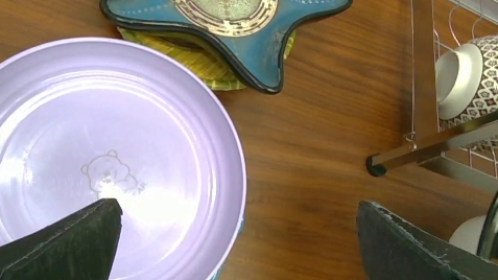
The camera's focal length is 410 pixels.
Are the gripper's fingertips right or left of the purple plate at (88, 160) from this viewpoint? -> Right.
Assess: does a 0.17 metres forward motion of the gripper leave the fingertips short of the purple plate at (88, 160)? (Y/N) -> N.
